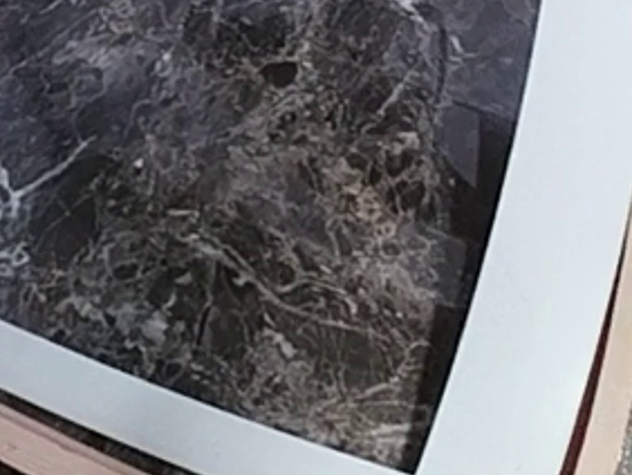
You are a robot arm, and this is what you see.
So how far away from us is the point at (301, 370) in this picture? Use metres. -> 0.293 meters
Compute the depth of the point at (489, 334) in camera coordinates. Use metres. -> 0.278 meters
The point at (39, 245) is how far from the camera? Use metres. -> 0.313 meters
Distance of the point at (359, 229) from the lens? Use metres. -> 0.320 meters
